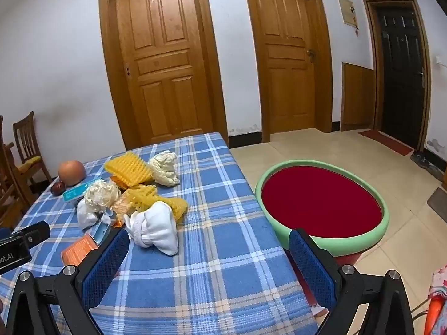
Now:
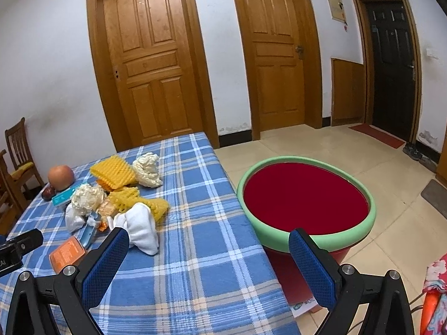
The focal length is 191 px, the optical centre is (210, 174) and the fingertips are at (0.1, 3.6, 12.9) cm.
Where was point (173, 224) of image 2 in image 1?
[192, 224]
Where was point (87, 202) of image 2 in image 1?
[101, 198]
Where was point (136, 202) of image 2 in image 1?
[156, 200]
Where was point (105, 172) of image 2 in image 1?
[121, 168]
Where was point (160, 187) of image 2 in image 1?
[177, 186]
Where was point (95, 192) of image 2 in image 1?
[109, 188]
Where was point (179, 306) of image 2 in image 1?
[201, 308]
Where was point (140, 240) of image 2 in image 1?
[160, 239]
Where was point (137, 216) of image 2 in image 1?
[158, 215]
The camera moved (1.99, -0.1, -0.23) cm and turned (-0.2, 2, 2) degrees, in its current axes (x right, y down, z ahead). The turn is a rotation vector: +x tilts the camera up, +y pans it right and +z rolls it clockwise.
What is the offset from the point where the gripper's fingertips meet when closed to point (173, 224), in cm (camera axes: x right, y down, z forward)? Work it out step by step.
In image 1: (192, 224)
Lens distortion: too large to triangulate
Depth ≈ 24.5 cm
Right of the camera ≈ -5.0 cm
Down from the camera ≈ 6.7 cm
From the fingertips = (right, down, depth) - fingertips = (-5.0, 6.7, 24.5) - (0.1, 3.6, 12.9) = (-5.1, 3.1, 11.6) cm
Would the fingertips close on that exact spot? no
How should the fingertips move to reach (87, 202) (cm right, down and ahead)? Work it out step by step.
In image 1: (101, 198)
Lens distortion: too large to triangulate
Depth ≈ 25.1 cm
Right of the camera ≈ -19.3 cm
Down from the camera ≈ 4.4 cm
From the fingertips = (right, down, depth) - fingertips = (-19.3, 4.4, 25.1) - (0.1, 3.6, 12.9) = (-19.4, 0.8, 12.2) cm
Would the fingertips close on that exact spot? no
